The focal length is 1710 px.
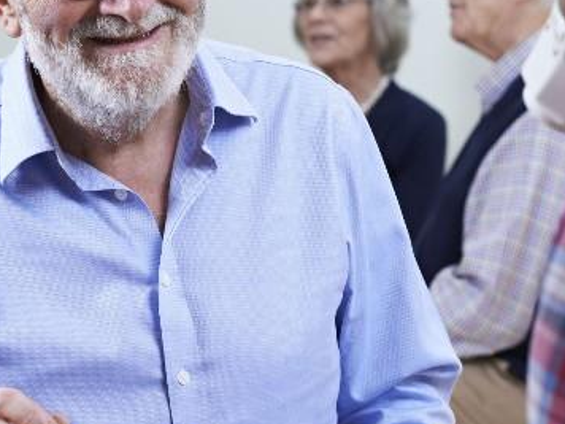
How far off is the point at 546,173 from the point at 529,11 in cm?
78

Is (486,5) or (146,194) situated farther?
(486,5)

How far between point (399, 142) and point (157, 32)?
247cm

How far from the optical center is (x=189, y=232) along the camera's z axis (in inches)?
72.8

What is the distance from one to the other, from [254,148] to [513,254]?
1323 millimetres

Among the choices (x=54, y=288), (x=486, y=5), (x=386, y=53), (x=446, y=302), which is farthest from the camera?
(x=386, y=53)

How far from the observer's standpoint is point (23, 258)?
1.79 metres

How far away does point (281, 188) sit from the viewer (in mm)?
1912

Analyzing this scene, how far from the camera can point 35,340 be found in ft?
5.75

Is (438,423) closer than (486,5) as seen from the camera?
Yes

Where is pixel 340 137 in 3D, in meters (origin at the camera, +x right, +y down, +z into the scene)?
(0.07, -0.09, 1.96)

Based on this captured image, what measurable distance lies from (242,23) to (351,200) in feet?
10.8

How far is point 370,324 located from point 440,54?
319 cm

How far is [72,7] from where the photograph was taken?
1887 mm

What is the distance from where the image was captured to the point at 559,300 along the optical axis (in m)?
1.05

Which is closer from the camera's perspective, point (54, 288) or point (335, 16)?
point (54, 288)

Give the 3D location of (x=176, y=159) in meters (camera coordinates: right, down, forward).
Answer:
(-0.12, -0.06, 1.88)

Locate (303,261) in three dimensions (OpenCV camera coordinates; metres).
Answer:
(0.02, 0.05, 1.88)

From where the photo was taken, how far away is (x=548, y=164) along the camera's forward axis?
3172 millimetres

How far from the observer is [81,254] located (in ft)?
5.91

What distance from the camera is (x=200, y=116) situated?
1.91 m

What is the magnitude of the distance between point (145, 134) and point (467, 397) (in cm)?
149

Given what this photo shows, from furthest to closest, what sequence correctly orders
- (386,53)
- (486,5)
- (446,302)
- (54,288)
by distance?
(386,53), (486,5), (446,302), (54,288)
